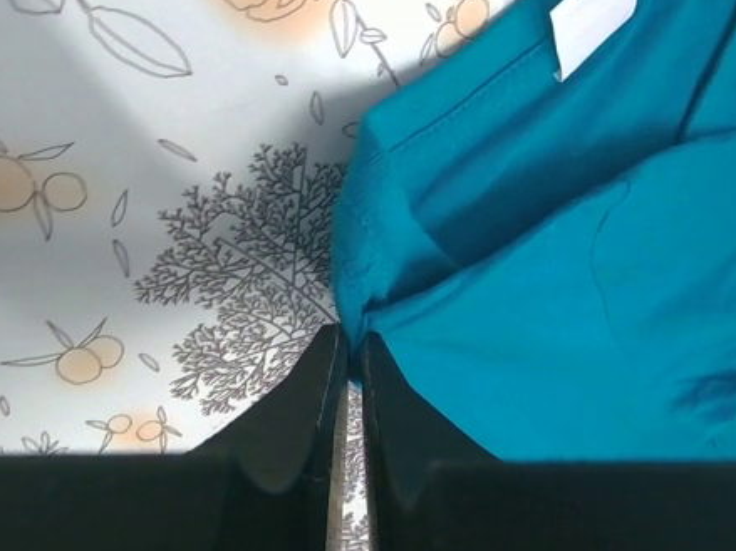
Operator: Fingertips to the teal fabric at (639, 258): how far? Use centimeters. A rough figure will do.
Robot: approximately 13 centimeters
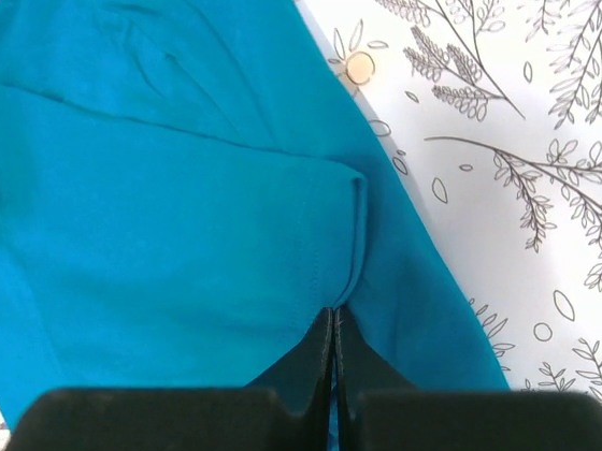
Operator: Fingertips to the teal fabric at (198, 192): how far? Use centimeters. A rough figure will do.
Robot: approximately 7 centimeters
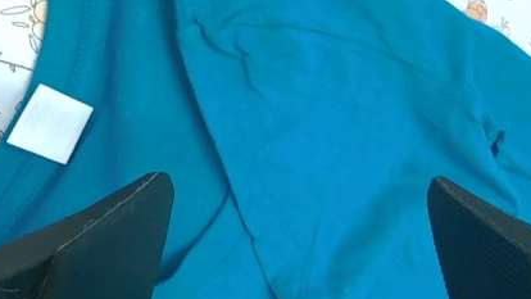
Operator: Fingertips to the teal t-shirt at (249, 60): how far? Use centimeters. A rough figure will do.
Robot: approximately 10 centimeters
